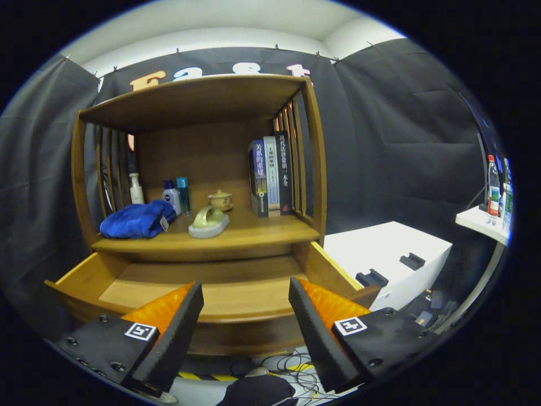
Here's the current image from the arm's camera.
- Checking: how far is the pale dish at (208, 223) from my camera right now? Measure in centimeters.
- Approx. 39.1 cm.
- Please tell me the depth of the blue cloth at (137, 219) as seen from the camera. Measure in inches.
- Approx. 13.9 in.
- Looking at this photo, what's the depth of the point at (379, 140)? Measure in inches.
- Approx. 42.7 in.
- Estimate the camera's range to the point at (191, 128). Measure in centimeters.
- Approx. 61.3 cm.
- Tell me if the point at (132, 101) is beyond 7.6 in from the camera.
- Yes.
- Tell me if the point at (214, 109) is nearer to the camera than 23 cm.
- No.
